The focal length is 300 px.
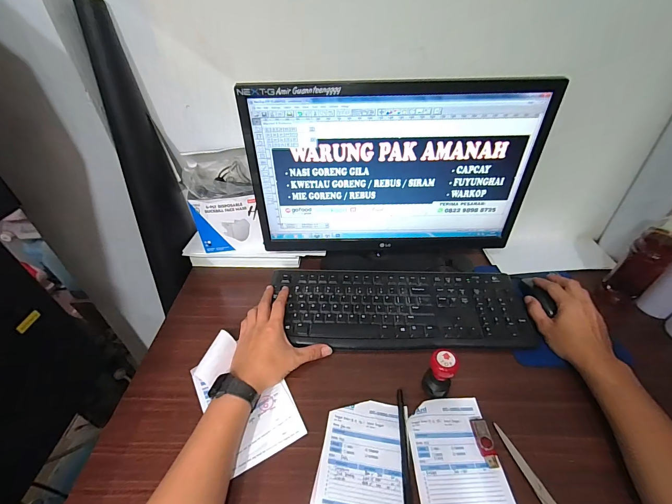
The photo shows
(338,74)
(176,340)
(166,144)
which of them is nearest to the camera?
(176,340)

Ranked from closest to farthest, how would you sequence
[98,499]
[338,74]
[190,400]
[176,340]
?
1. [98,499]
2. [190,400]
3. [176,340]
4. [338,74]

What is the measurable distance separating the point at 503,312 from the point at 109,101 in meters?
0.716

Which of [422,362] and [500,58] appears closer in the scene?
[422,362]

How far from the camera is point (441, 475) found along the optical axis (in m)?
0.357

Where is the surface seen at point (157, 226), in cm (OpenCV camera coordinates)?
(-34.4, -4.9, 58.5)

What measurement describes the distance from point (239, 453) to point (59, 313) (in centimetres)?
48.0

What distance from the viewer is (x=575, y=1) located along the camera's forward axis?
568 mm

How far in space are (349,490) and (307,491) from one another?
0.157 feet

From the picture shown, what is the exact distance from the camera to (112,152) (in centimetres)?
51.1

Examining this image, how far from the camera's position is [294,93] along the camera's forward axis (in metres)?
0.402

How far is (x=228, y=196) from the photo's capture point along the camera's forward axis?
523 mm

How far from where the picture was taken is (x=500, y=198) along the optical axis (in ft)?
1.634

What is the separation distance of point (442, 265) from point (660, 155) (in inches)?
16.06

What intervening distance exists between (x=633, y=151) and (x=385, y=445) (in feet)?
2.223

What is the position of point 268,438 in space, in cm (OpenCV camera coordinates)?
(-8.6, 24.0, 39.2)

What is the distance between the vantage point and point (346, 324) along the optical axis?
0.503 m

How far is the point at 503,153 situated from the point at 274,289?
1.404 ft

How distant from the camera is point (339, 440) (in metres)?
0.384

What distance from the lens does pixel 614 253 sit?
64.1cm

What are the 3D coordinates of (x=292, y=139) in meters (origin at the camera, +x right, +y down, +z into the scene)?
(-0.063, -0.163, 0.442)

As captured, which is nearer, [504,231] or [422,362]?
[422,362]

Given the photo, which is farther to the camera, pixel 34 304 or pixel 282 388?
pixel 34 304
